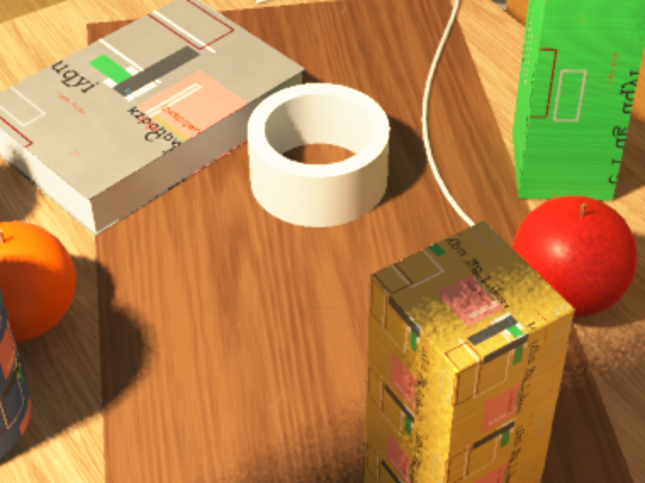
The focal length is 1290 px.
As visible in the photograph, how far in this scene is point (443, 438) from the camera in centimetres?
62.8

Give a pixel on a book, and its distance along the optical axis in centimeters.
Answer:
[134, 111], 93.4 centimeters

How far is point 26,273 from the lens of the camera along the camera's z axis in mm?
788

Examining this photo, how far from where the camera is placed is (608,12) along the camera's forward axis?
0.80 metres

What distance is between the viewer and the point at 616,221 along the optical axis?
0.81 m

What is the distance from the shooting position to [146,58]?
3.202 ft

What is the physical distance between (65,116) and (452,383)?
444mm

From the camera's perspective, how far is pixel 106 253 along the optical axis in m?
0.89

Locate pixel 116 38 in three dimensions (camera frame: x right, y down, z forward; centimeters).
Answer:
(-15.8, -15.7, 99.4)

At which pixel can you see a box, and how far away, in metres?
(460,390), 0.598 metres

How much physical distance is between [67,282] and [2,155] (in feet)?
0.61

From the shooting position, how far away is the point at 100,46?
38.84 inches

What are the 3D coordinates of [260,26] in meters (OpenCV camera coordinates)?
(-0.051, -0.178, 1.062)

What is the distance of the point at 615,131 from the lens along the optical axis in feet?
2.85

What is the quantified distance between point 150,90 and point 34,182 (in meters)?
0.11
